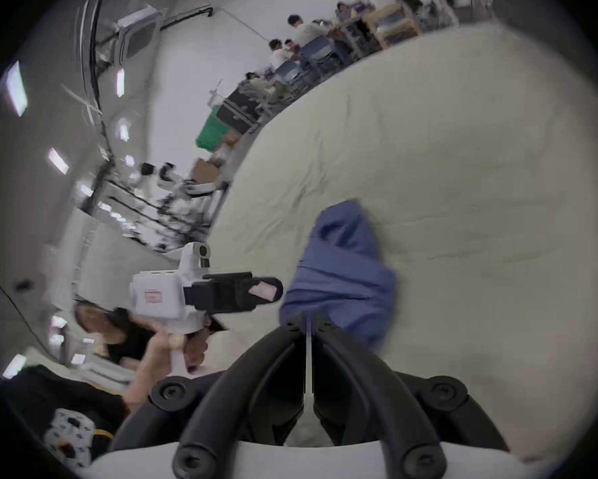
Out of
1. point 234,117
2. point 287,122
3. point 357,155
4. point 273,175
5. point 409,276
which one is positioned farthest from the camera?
point 234,117

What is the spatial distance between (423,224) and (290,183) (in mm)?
472

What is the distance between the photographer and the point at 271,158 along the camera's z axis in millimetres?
913

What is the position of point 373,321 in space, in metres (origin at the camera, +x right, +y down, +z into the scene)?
(0.103, 0.116, 0.240)

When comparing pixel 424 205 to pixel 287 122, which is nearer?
pixel 424 205

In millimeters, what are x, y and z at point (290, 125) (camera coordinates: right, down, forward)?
(-57, -657, 987)

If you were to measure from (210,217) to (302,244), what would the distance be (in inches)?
97.38

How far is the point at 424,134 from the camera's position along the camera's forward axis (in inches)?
12.60

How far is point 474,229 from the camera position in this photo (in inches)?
7.78

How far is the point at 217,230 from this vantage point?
1077 millimetres

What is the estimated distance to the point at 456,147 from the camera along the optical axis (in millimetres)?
256

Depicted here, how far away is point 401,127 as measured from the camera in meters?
0.377

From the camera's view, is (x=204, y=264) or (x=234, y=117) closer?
(x=204, y=264)

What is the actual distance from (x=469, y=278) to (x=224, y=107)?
235.26 inches

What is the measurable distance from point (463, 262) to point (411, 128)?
0.337 meters

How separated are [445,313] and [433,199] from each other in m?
0.183

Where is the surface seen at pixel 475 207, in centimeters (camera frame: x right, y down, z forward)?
(26.4, -4.6, 20.4)

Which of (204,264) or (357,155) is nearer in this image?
(204,264)

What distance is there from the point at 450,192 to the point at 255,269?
53.1 cm

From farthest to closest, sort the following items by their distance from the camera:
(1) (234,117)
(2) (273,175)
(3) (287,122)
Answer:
1. (1) (234,117)
2. (3) (287,122)
3. (2) (273,175)

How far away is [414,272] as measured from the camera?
24.7cm

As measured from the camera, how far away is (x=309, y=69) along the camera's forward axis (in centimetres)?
249.1

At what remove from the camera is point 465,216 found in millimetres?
214
